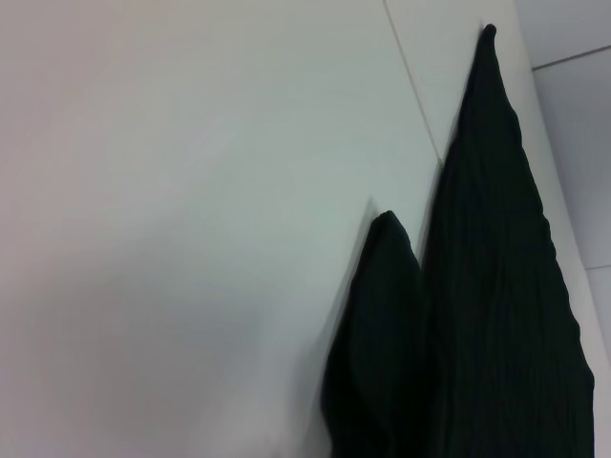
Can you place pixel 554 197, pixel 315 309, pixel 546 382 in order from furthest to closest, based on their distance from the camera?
1. pixel 554 197
2. pixel 546 382
3. pixel 315 309

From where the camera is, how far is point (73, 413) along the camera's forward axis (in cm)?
11.8

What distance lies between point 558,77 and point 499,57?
272 mm

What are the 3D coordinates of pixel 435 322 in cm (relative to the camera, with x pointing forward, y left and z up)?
(30.1, -7.1, -4.6)

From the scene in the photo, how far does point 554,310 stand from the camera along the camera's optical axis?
2.071 ft

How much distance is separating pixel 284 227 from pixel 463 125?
0.918 ft

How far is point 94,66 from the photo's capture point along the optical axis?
139 mm

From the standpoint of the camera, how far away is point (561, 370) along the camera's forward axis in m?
0.611

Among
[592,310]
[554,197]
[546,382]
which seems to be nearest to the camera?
[546,382]

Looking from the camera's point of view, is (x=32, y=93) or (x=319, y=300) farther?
(x=319, y=300)

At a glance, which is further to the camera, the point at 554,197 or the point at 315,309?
the point at 554,197

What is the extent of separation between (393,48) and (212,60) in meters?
0.191

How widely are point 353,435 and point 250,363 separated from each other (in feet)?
0.215

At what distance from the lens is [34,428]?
0.110 meters

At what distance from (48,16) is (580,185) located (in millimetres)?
952

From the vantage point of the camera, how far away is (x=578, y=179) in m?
0.932

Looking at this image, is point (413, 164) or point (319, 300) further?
point (413, 164)

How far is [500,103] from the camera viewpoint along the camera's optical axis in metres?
0.561

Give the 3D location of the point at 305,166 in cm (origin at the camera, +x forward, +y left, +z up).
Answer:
(22.3, -0.3, 2.6)

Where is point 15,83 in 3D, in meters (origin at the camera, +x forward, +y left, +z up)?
(0.120, 0.058, 0.031)

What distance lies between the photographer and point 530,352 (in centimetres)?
50.0

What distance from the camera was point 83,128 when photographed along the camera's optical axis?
13.3 centimetres

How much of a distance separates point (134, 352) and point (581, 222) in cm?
97.9
